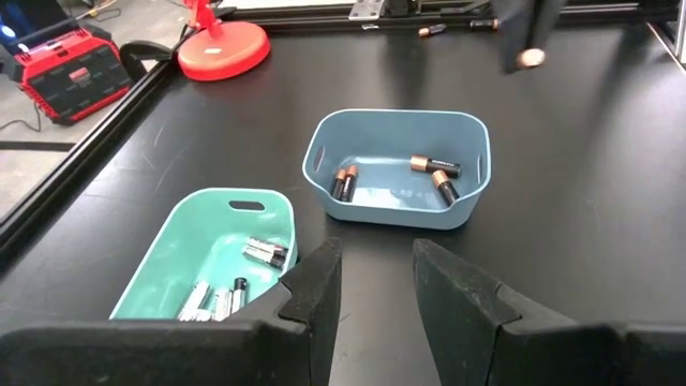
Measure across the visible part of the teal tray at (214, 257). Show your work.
True span ≈ 11.5 cm
Edge pixels: (146, 254), (296, 254)
Apparent span = 296 − 146 = 150 px
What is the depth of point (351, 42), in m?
0.581
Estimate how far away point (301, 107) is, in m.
0.474
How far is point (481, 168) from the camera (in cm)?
29.9
